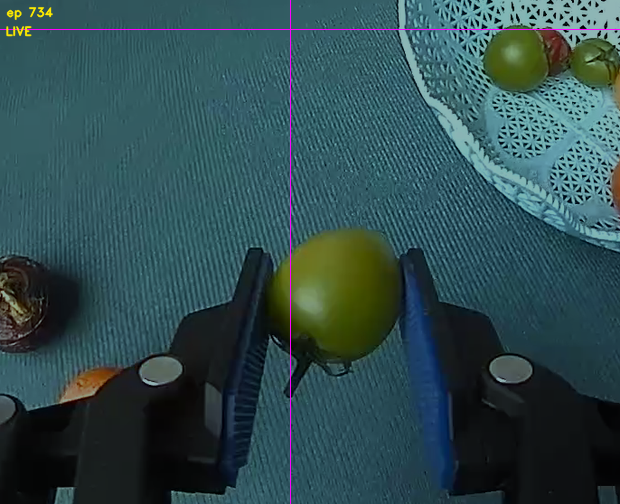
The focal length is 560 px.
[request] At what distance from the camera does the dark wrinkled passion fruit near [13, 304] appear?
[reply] 18.6 centimetres
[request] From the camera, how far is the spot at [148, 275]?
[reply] 22.2 centimetres
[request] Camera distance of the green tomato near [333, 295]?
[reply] 10.7 centimetres
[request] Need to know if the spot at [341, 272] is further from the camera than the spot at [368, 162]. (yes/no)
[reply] no
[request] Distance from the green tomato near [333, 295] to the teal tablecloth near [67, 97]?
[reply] 22.9 centimetres
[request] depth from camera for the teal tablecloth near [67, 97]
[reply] 27.0 centimetres
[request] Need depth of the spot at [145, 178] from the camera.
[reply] 24.5 centimetres
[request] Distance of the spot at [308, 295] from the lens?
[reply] 10.8 centimetres
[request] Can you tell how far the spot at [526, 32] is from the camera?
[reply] 24.8 centimetres
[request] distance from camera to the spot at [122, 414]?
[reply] 7.6 centimetres
